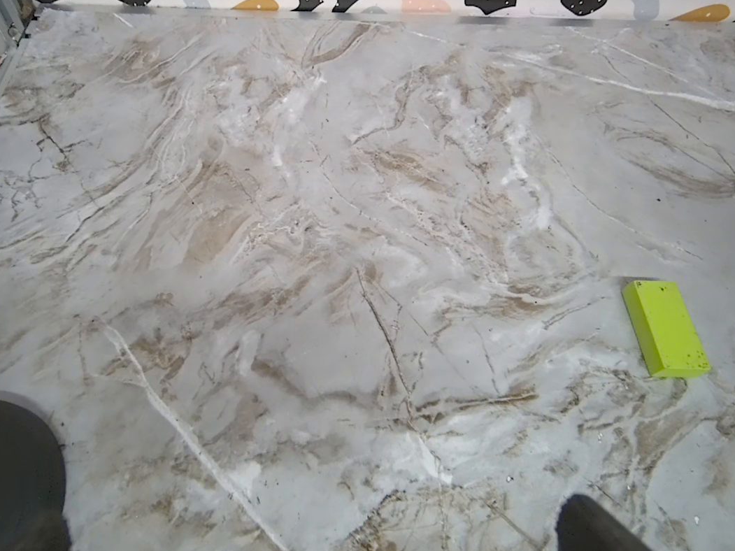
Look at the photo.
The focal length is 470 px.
Before grasping the lime green brick at <663, 324>, does the gripper need to go left?
Answer: no
How far off is the lime green brick at <663, 324> from whoever took this picture? No need to be exact. Don't use digits.
Answer: thirty centimetres
